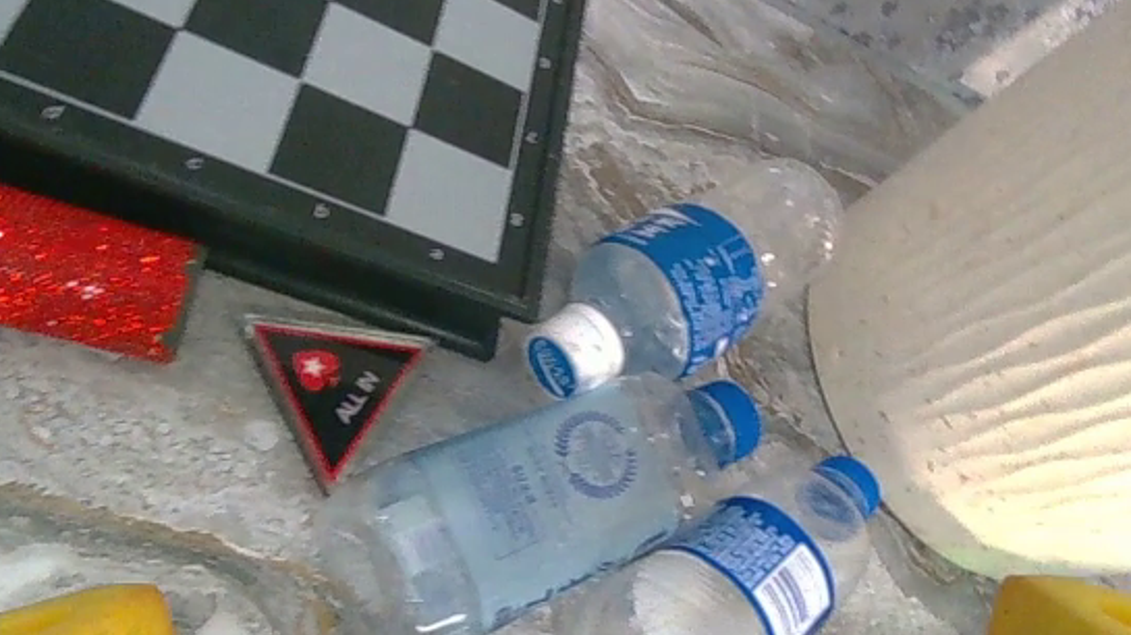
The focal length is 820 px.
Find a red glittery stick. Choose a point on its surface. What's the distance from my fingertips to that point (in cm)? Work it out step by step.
Where the fingertips would meet: at (575, 627), depth ≈ 9.3 cm
Red glittery stick: at (19, 254), depth ≈ 21.6 cm
Ahead = object depth − fingertip depth = 21.6 − 9.3 = 12.3 cm
Right of the fingertips ≈ -14.7 cm
Down from the fingertips ≈ -5.3 cm
Straight-line distance = √(ahead² + right² + down²) = √(12.3² + (-14.7)² + (-5.3)²) = 19.9 cm
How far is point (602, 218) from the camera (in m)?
0.372
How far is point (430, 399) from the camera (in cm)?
29.8
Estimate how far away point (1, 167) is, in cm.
23.3
